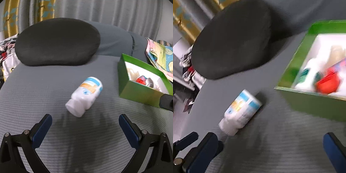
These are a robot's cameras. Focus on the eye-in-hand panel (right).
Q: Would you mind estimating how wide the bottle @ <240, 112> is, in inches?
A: Somewhere near 2.0 inches.
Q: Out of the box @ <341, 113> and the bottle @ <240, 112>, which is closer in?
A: the box
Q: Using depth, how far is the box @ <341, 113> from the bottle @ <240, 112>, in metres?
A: 0.182 metres or so.
